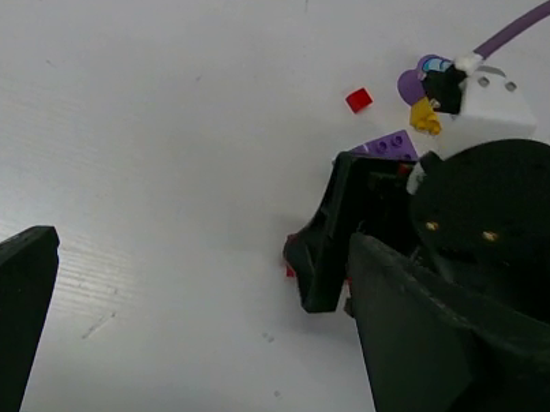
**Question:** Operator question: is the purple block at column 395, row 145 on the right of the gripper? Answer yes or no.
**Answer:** yes

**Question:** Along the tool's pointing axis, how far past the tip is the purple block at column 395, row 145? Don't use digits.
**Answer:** twenty-one centimetres

